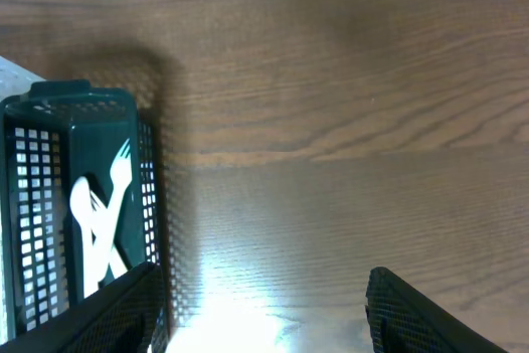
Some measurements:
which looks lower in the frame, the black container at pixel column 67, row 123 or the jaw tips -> The jaw tips are lower in the frame.
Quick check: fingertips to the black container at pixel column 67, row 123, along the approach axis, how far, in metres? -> It's 0.274 metres.
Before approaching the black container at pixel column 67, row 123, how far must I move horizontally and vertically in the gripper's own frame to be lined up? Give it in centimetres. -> The gripper should go 21.7 centimetres left and 3.0 centimetres down.
